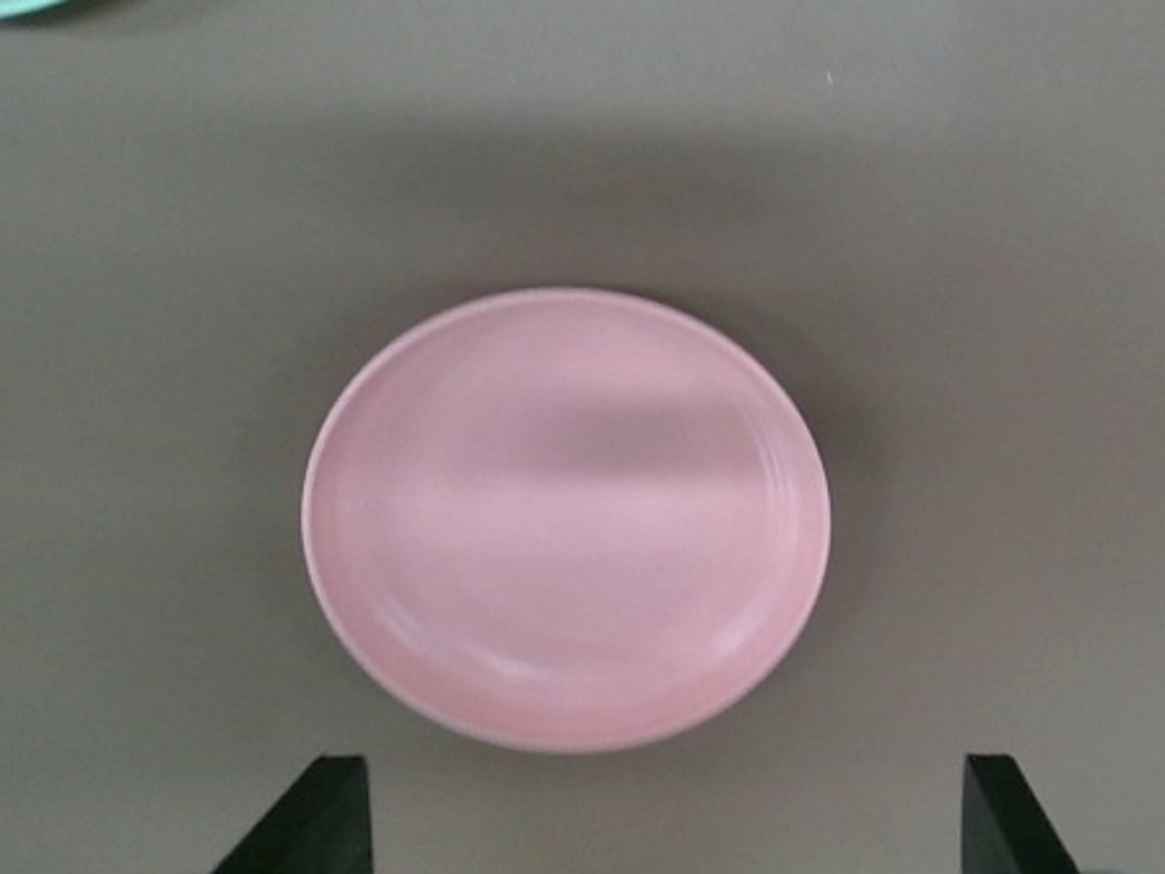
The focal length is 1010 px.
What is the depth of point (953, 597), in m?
0.44
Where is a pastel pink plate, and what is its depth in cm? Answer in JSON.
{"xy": [564, 496], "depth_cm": 40.1}
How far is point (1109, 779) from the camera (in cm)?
48.4
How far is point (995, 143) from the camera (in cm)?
36.5
